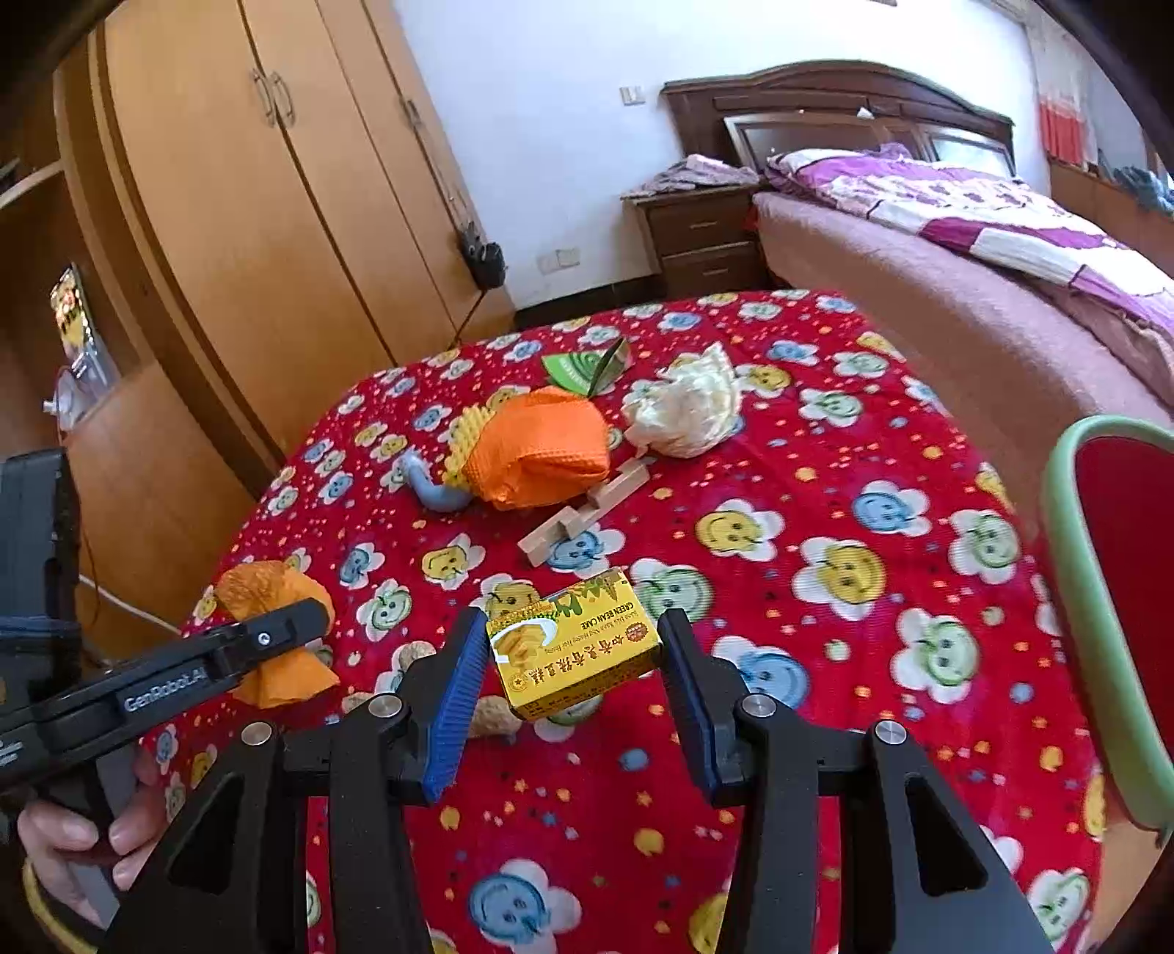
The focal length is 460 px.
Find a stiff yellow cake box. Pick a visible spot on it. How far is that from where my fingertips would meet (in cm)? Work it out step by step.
Where the fingertips would meet: at (580, 627), depth ≈ 12.9 cm
Stiff yellow cake box: at (587, 652), depth ≈ 10.7 cm
Ahead = object depth - fingertip depth = 10.7 - 12.9 = -2.2 cm
Right of the fingertips ≈ 0.1 cm
Down from the fingertips ≈ 0.0 cm
Straight-line distance = √(ahead² + right² + down²) = √((-2.2)² + 0.1² + 0.0²) = 2.2 cm
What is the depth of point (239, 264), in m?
0.442
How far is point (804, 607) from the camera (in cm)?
15.7
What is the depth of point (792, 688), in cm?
13.5
